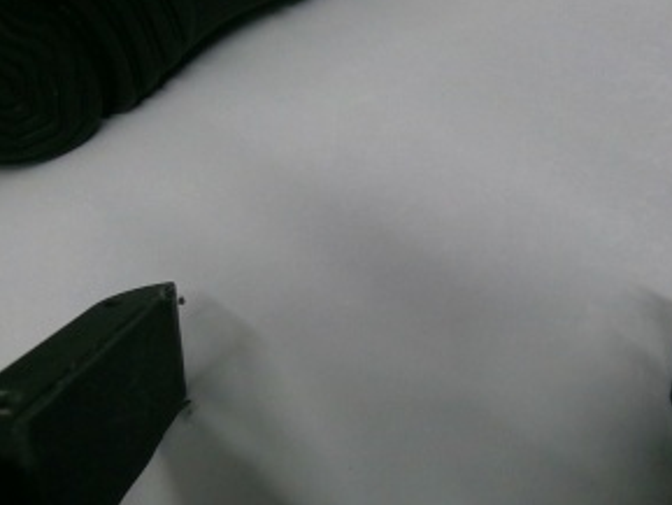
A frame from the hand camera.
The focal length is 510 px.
- How far into the scene is the spot at pixel column 517, row 124, counting from the camera (cm)? Leave out the unit.
= 12.8
- In three-dimensional space, how far apart are the spot at pixel column 289, row 271 and the spot at pixel column 645, row 173 (cm)? Leave out the unit.
= 8.9
- Are the camera and the spot at pixel column 15, row 229 separated by more than 5.9 cm? (Y/N)
= Y
